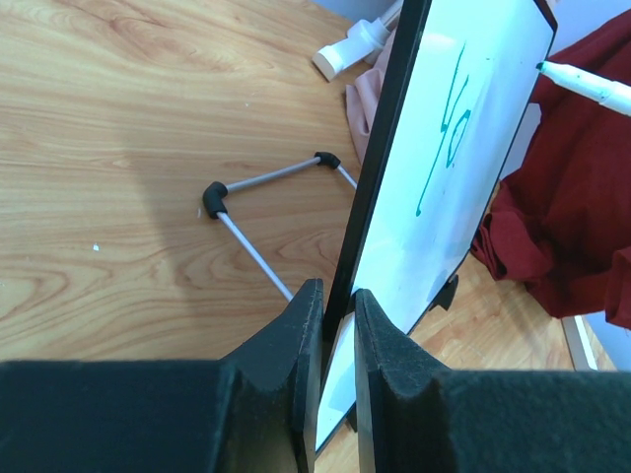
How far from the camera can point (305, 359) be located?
3.28 inches

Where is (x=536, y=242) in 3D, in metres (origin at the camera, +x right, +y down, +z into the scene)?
(0.330, 0.010, 0.613)

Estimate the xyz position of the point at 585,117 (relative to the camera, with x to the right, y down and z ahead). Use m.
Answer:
(0.416, -0.184, 0.630)

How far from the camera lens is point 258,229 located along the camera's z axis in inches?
10.91

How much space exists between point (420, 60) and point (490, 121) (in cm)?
13.0

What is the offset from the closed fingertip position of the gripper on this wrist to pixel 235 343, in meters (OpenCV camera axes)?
(-0.050, 0.036, 0.075)

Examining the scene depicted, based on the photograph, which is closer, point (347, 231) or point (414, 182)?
point (347, 231)

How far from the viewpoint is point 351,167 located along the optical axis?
402 millimetres

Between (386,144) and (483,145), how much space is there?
0.467 ft

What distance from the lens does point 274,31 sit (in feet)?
1.420

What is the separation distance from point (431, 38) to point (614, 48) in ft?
2.280

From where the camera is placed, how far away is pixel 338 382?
16.3 cm

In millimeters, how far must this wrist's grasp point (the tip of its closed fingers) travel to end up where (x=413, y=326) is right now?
143

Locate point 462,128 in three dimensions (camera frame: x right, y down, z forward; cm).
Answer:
(6.1, -4.5, 17.4)

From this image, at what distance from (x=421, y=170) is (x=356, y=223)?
0.134ft

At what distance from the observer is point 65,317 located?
0.579 feet

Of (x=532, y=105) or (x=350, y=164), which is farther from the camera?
(x=532, y=105)

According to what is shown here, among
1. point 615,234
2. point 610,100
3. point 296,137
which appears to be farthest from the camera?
point 615,234

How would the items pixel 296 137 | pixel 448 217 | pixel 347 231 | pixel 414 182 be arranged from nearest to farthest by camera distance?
pixel 347 231
pixel 414 182
pixel 448 217
pixel 296 137

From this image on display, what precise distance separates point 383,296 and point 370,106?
0.293m

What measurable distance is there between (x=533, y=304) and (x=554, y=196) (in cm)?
18.9

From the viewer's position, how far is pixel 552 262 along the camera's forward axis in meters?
0.595

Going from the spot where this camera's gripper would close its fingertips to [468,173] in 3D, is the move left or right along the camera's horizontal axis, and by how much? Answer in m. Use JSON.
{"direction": "right", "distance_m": 0.074}

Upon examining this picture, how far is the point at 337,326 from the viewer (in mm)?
133

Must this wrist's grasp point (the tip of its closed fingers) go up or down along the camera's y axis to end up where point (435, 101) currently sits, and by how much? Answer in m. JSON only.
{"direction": "up", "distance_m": 0.062}

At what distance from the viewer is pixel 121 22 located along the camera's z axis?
0.285 metres

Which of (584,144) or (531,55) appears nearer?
(531,55)
